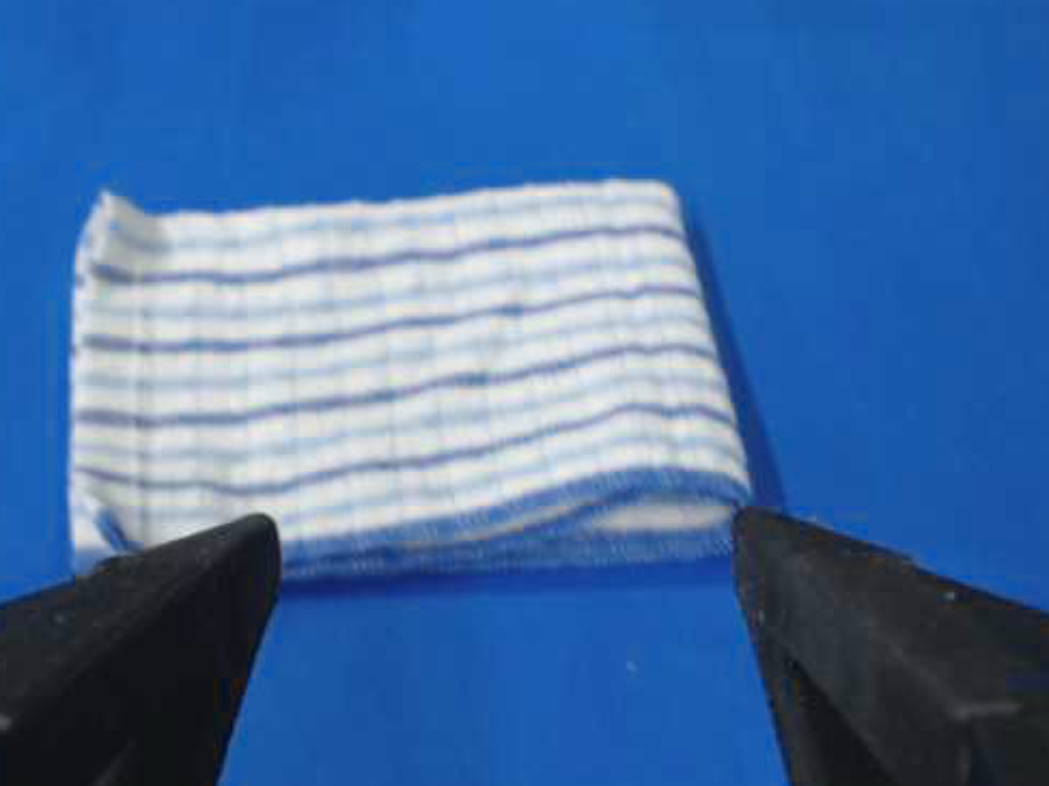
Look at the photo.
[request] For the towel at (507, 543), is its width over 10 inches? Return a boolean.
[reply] False
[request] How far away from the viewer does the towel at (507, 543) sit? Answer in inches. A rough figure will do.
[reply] It's roughly 14 inches from the lens.
